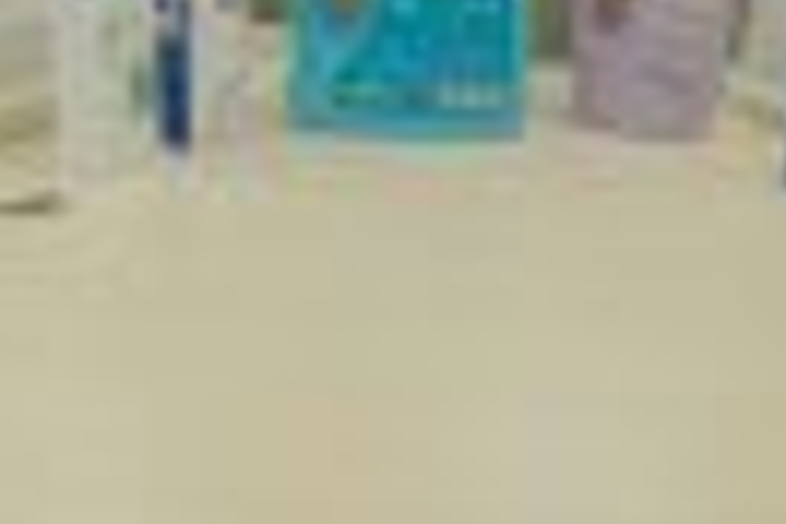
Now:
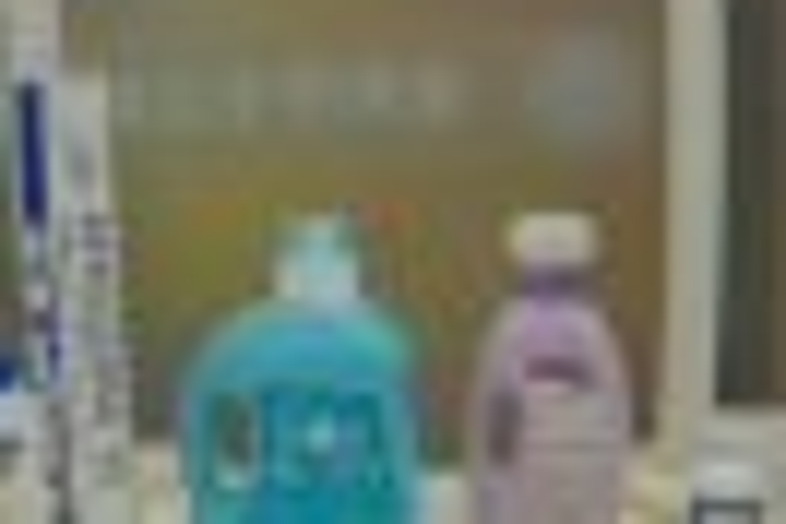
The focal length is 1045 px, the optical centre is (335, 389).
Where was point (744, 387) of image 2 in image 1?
out of view
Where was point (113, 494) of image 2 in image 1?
[227, 18]
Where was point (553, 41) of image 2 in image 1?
out of view
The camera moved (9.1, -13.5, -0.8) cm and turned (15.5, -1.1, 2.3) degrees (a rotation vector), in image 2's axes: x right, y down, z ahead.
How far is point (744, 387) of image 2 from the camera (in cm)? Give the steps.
Match in image 1: out of view, so can't triangulate
Estimated depth: about 103.6 cm
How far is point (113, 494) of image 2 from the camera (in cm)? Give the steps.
Match in image 1: (227, 18)
Lens distortion: too large to triangulate
Estimated depth: about 74.4 cm
